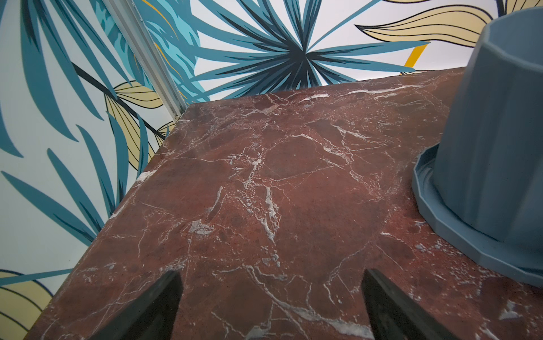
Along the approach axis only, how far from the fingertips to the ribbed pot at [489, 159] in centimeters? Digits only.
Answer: 4.8
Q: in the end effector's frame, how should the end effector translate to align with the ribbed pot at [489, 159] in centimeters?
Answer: right by 13.9 / up by 3.8
